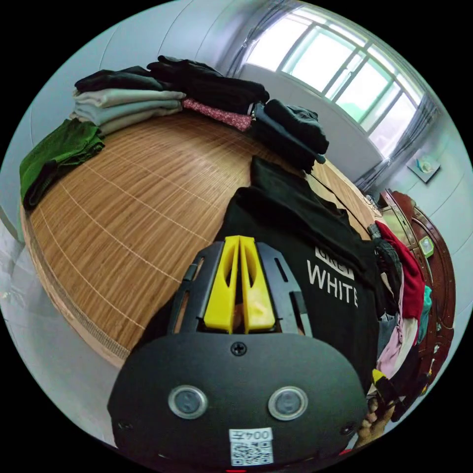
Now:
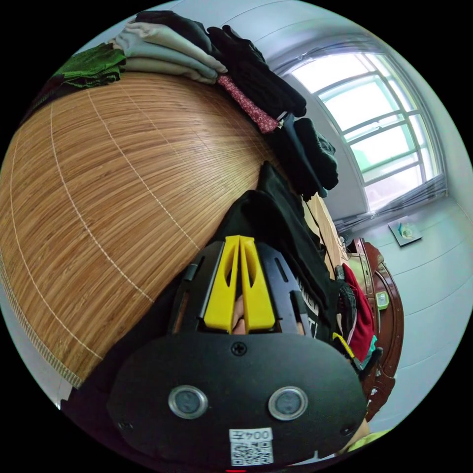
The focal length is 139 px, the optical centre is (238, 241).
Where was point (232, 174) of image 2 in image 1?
[222, 179]
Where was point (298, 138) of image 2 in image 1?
[274, 121]
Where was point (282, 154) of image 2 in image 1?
[268, 141]
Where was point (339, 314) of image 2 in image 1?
[383, 273]
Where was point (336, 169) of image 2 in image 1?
[321, 132]
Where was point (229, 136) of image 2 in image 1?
[212, 150]
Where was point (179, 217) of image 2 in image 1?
[187, 224]
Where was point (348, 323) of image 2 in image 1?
[395, 280]
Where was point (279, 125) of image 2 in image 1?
[253, 118]
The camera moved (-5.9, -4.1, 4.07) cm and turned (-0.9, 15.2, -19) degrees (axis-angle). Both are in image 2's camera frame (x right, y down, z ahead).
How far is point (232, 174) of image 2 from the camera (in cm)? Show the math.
Same point in image 1: (222, 179)
Lens distortion: too large to triangulate
Depth by eye ≈ 27.5 cm
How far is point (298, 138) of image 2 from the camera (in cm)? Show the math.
Same point in image 1: (274, 121)
Lens distortion: too large to triangulate
Depth by eye ≈ 46.8 cm
